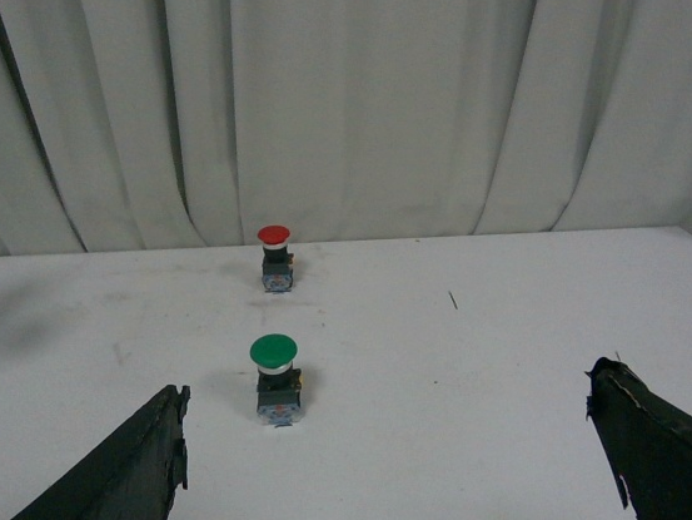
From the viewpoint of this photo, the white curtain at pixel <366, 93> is 60.2 centimetres away.
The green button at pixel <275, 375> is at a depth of 40.3 centimetres.
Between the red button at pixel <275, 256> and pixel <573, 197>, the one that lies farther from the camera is pixel <573, 197>.
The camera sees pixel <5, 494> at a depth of 37.3 centimetres.
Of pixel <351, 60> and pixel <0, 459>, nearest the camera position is pixel <0, 459>.
